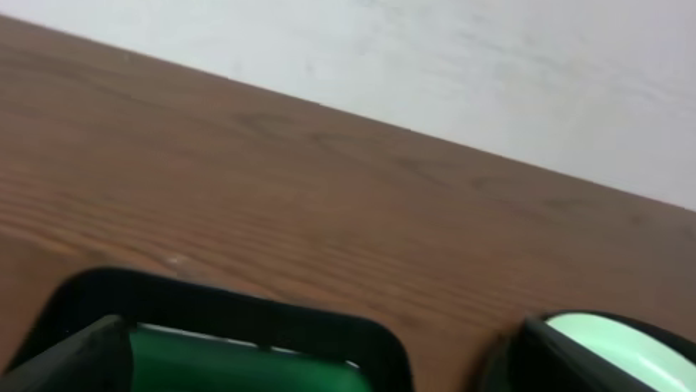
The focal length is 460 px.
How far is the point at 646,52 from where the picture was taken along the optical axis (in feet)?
1.943

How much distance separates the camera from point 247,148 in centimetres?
46.4

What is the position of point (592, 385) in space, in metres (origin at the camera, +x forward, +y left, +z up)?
(0.073, -0.037, -0.029)

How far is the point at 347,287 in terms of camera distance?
0.353 metres

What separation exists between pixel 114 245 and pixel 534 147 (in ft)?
1.836

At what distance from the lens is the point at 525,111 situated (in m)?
0.632

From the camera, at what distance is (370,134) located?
584 millimetres

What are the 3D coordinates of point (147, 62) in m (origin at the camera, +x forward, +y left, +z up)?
(0.549, 0.246, 0.165)

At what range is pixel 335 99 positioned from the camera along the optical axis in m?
0.608

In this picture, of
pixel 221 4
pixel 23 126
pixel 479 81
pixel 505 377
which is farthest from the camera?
pixel 479 81

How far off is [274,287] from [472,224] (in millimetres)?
246

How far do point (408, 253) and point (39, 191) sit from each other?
0.971 ft

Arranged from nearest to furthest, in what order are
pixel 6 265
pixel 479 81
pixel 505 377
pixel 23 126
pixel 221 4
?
pixel 6 265 < pixel 505 377 < pixel 23 126 < pixel 221 4 < pixel 479 81

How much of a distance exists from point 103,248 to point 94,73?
27.2 cm

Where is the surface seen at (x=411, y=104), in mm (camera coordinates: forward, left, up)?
(618, -83, 122)

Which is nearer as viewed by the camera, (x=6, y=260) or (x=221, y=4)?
(x=6, y=260)

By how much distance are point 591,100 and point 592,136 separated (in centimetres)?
5.6

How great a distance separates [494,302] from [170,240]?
0.265 metres

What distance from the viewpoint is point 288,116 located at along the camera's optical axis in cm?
55.5

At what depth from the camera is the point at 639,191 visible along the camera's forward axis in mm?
716

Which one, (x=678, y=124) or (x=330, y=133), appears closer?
(x=330, y=133)

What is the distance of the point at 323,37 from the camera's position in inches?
22.10

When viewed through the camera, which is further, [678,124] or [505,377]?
[678,124]
